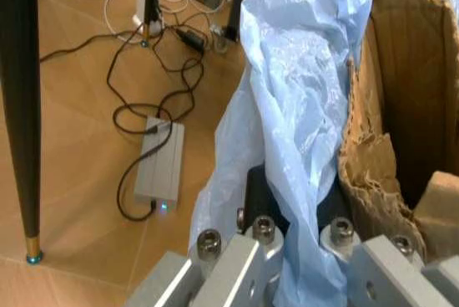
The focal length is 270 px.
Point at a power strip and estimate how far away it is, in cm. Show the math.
Position in the image: (158, 163)
Edge pixels: (142, 161), (179, 168)
Size in pixels = sqrt((179 - 142)^2 + (168 - 161)^2) = 38 px
Physical size: about 11.9 cm
Distance = focal length * physical size / size in pixels = 270 * 11.9 / 38 = 84.6 cm
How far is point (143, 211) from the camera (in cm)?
85.2
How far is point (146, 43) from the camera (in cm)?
118.3
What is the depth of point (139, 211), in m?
0.848
